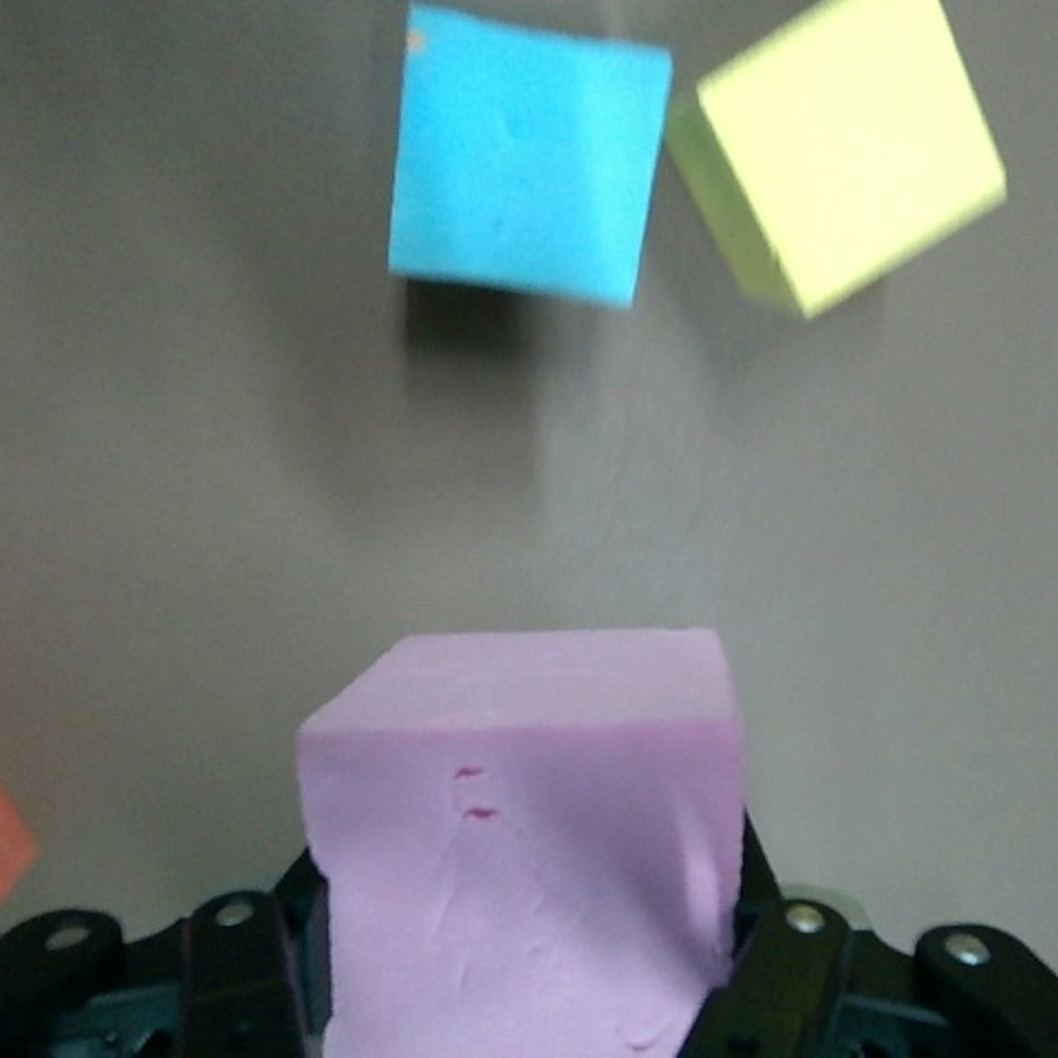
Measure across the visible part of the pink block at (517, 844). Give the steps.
True size ≈ 5.8 cm
Edges: (311, 844), (739, 844)
Apparent size = 739 - 311 = 428 px
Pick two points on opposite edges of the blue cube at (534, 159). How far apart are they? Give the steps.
True size ≈ 6.1 cm
Edges: (399, 137), (653, 180)
Apparent size = √((653 - 399)² + (180 - 137)²) = 258 px
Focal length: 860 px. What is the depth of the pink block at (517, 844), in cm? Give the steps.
Depth = focal length × true size / apparent size = 860 × 5.8 / 428 = 11.7 cm
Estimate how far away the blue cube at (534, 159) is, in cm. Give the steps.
Depth = focal length × true size / apparent size = 860 × 6.1 / 258 = 20.3 cm
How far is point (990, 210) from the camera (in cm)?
27.9
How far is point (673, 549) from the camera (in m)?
0.305
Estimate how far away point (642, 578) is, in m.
0.307
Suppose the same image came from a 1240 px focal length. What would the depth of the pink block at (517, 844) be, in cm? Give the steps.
Depth = focal length × true size / apparent size = 1240 × 5.8 / 428 = 16.8 cm
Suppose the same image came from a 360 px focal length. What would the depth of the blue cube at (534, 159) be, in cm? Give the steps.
Depth = focal length × true size / apparent size = 360 × 6.1 / 258 = 8.5 cm
